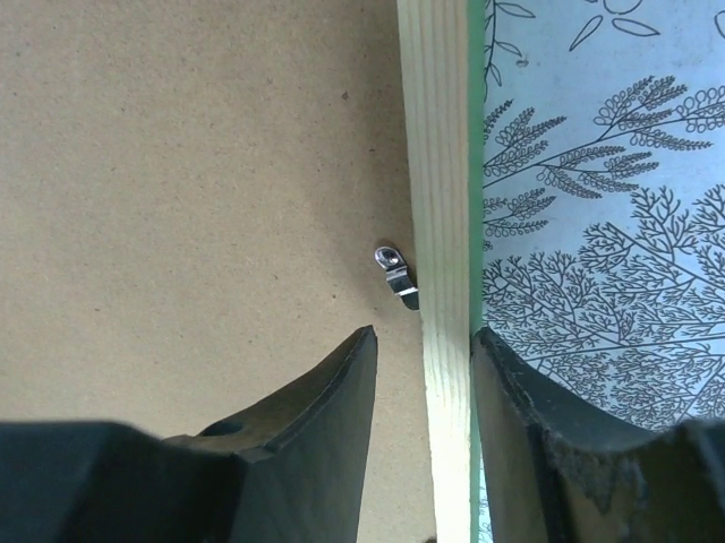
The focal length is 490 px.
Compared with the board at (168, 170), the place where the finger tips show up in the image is lower.
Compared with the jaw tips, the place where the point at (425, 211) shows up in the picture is higher.
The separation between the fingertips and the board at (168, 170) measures 10.3 centimetres.
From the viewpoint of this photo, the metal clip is 15.8 centimetres away.
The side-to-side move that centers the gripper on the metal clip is 0.9 centimetres left.
